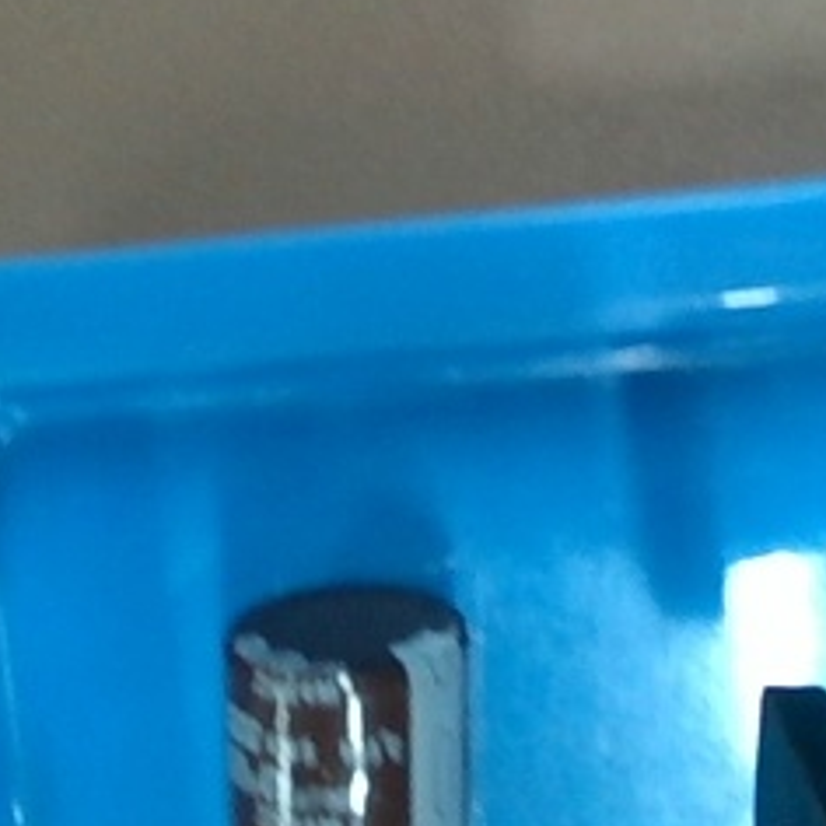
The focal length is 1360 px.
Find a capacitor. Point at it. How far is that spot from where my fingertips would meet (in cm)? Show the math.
Where the fingertips would meet: pixel (356, 765), depth ≈ 16.4 cm
Capacitor: pixel (351, 817), depth ≈ 15.4 cm
Ahead = object depth - fingertip depth = 15.4 - 16.4 = -1.0 cm
Right of the fingertips ≈ 0.0 cm
Down from the fingertips ≈ 0.2 cm
Distance = √(ahead² + right² + down²) = √((-1.0)² + 0.0² + 0.2²) = 1.0 cm
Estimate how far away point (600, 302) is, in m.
0.14
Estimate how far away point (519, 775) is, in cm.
18.1
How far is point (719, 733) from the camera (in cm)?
17.8
